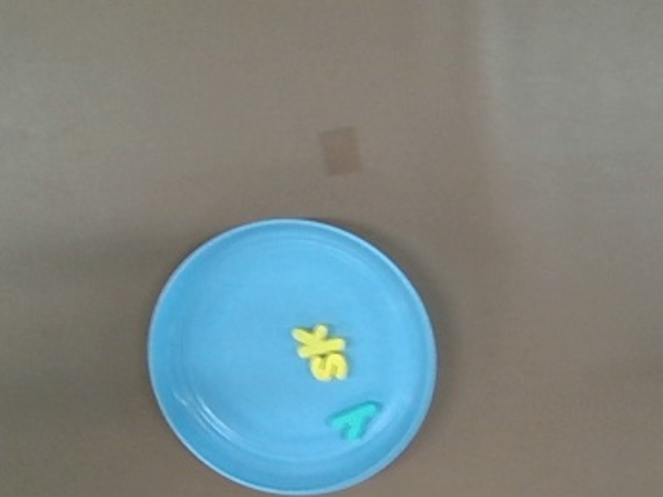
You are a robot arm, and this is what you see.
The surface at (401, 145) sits 50.4 cm from the camera.
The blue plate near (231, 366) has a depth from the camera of 52.9 cm.
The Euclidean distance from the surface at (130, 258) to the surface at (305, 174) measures 13.9 cm.
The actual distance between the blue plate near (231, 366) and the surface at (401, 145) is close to 19.5 cm.
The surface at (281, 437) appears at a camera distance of 53.2 cm.
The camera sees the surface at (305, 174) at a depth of 51.2 cm.
